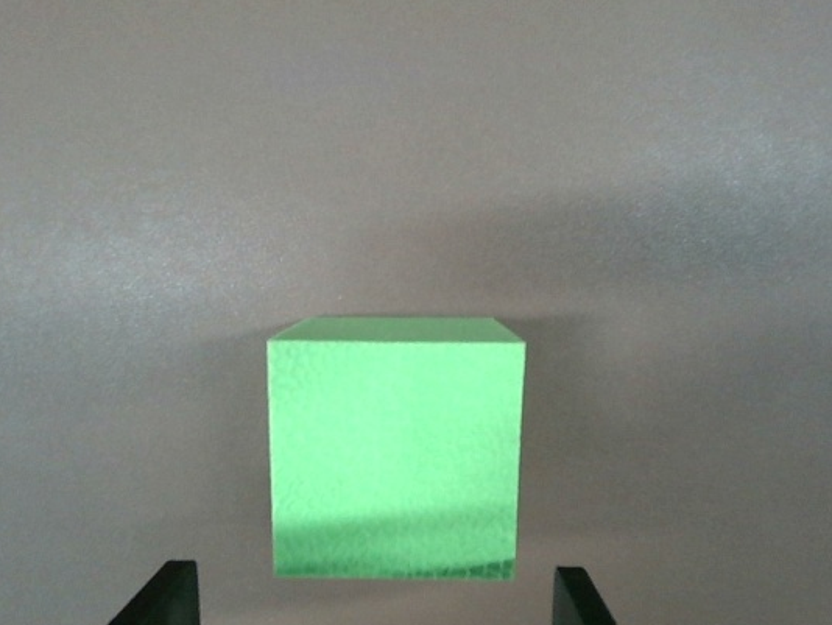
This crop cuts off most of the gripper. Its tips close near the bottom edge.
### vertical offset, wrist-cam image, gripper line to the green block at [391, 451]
44 mm up

